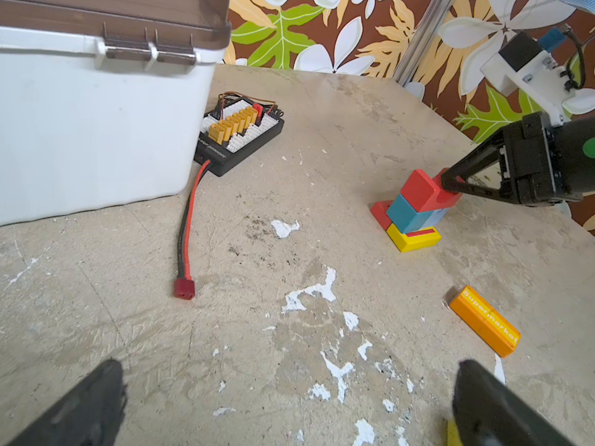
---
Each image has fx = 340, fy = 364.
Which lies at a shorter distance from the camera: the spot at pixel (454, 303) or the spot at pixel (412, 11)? spot at pixel (454, 303)
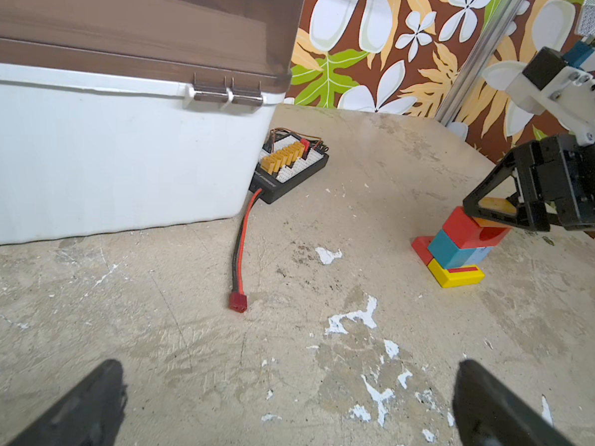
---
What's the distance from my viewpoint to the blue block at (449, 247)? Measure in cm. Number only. 36.2
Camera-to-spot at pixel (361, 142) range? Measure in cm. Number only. 57.7
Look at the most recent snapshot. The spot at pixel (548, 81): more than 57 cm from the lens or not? No
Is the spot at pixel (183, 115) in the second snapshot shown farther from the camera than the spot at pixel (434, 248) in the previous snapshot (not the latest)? No
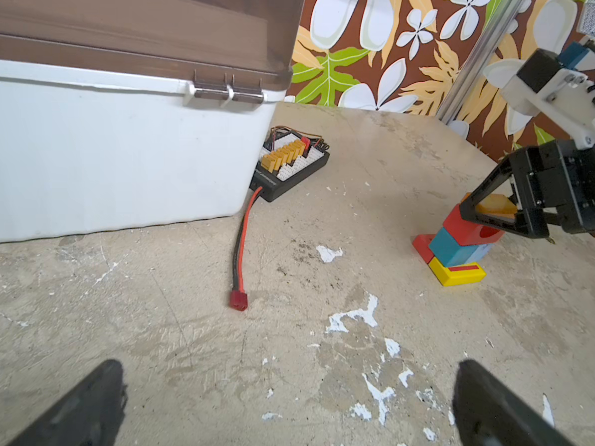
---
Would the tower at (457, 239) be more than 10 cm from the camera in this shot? Yes
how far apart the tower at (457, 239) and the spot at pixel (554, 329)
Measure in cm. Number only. 14.8
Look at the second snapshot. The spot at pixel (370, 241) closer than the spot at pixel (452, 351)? No
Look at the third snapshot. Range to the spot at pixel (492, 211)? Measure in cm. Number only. 32.7
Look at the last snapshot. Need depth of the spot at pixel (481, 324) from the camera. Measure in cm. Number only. 34.9
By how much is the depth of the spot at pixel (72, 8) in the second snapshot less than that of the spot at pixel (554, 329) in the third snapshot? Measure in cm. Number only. 22.2
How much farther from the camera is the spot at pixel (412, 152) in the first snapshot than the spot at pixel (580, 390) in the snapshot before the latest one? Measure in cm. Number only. 21.4
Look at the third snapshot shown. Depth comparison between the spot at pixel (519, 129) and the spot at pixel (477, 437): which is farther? spot at pixel (519, 129)
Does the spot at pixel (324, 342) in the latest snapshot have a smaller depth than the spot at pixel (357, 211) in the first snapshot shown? Yes
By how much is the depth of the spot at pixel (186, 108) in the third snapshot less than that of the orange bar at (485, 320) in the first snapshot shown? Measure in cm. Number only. 9.8
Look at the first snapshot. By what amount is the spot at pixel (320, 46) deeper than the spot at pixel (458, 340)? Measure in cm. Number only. 34.6
